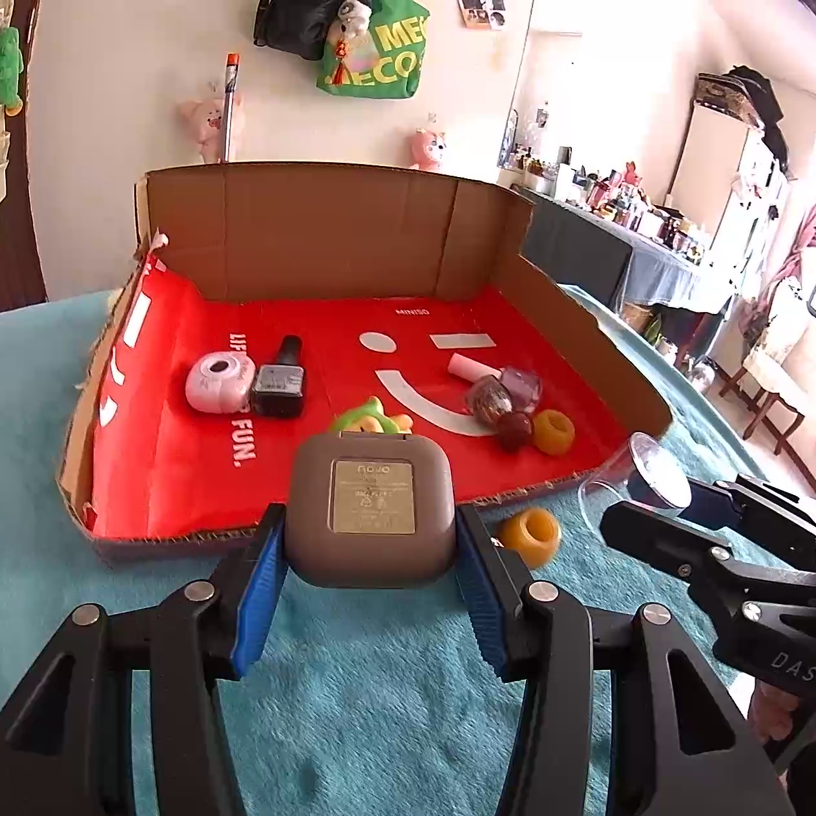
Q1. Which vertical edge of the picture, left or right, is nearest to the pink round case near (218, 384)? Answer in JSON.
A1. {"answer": "left"}

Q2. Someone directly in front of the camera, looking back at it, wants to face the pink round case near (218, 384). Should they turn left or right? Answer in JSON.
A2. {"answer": "right"}

